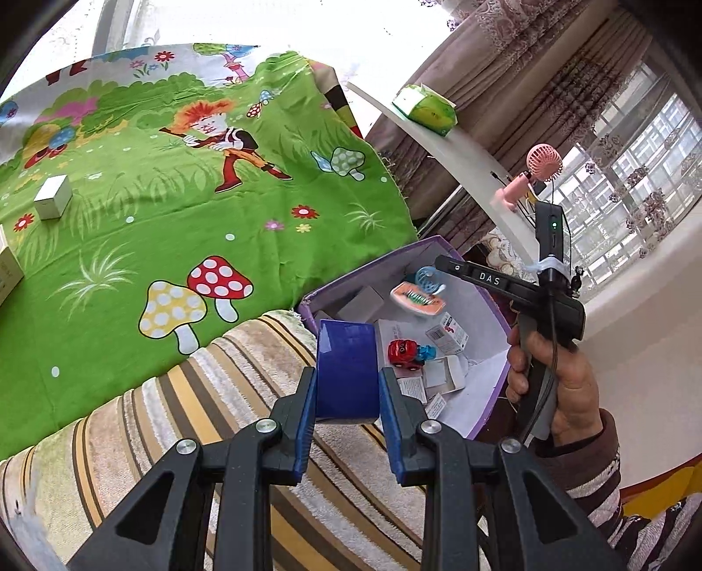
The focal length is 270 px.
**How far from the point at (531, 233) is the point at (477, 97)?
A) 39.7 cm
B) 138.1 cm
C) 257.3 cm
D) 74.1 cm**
D

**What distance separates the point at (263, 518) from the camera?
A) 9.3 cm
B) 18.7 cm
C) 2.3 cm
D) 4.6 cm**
D

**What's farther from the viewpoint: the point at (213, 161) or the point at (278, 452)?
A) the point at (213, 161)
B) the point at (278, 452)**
A

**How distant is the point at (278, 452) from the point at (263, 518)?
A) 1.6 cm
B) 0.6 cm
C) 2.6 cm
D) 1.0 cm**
C

